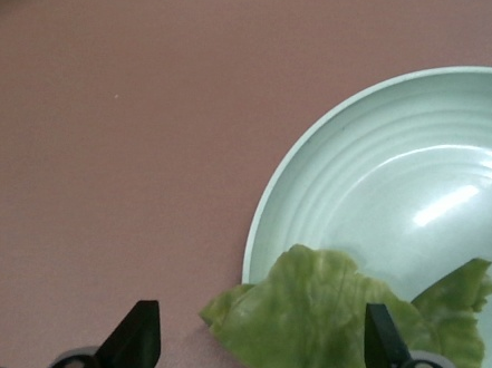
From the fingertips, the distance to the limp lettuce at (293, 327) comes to 0.5 inches.
